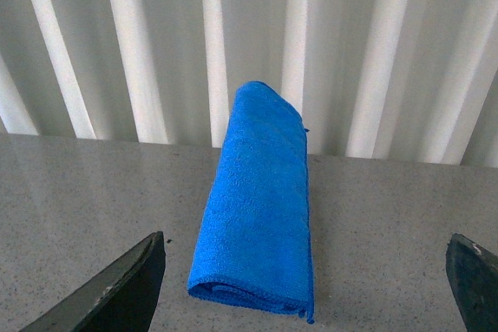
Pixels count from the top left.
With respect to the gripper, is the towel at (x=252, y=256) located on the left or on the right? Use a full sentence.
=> The towel at (x=252, y=256) is positioned to the gripper's left.
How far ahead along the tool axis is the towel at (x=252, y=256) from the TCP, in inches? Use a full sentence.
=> The along-axis distance from the fingertips to the towel at (x=252, y=256) works out to 6.2 inches.
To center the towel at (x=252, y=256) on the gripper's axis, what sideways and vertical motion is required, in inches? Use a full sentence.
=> In the end effector's frame, pointing the fingers straight at the towel at (x=252, y=256) calls for a shift of 1.0 inches left and 6.0 inches down.
